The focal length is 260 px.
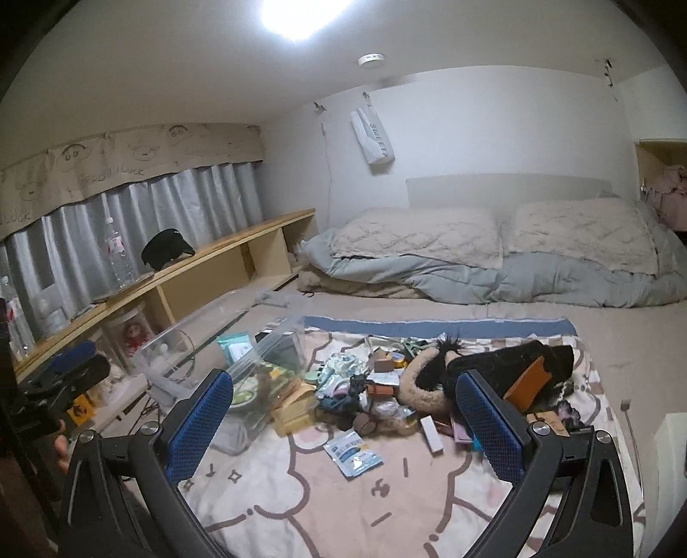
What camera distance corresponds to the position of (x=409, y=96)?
100.5 centimetres

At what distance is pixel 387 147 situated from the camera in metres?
1.131

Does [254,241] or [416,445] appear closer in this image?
[416,445]

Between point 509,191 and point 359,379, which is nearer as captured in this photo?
point 359,379

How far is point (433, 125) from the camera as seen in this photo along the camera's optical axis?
40.88 inches

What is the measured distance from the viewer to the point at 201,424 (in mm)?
76

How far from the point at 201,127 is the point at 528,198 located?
5.440 feet

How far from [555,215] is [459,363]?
0.808 meters

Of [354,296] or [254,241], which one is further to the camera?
[254,241]

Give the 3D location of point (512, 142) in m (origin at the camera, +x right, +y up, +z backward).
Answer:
(0.786, 0.724, -0.915)

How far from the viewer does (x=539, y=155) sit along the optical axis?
0.877 metres

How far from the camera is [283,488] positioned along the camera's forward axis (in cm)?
34.4

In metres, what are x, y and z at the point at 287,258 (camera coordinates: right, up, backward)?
(-0.288, 0.184, -1.291)

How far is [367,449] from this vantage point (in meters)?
0.397

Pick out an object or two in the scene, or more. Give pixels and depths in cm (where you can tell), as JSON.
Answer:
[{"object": "water bottle", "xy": [117, 253]}, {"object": "wooden shelf", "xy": [223, 253]}, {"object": "blue-white packet", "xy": [352, 447], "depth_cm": 40.6}, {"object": "plush toy", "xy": [419, 386], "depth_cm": 44.2}, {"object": "fork", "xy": [628, 412]}, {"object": "black visor cap", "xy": [165, 249], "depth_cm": 72.8}]

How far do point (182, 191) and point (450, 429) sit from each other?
134.0cm

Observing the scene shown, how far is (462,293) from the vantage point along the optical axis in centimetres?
82.9

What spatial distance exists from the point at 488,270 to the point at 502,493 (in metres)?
0.706
